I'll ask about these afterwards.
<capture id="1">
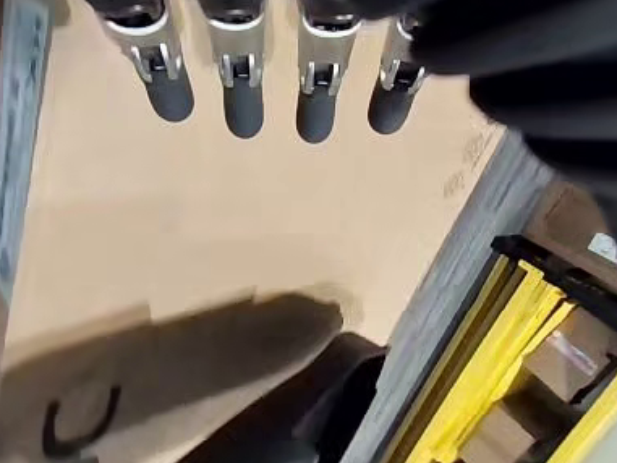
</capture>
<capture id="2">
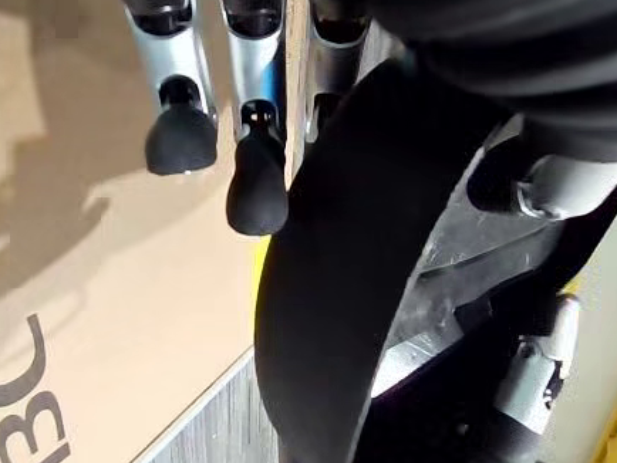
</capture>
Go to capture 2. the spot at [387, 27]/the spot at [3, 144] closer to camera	The spot at [387, 27]
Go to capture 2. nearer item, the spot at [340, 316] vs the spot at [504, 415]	The spot at [340, 316]
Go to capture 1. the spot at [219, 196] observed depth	23.9 centimeters
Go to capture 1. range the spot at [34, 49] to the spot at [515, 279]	174.2 centimeters
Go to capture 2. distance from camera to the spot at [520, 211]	10.4 centimeters
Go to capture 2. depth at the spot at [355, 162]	10.7 centimeters
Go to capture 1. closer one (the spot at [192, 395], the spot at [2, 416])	The spot at [2, 416]
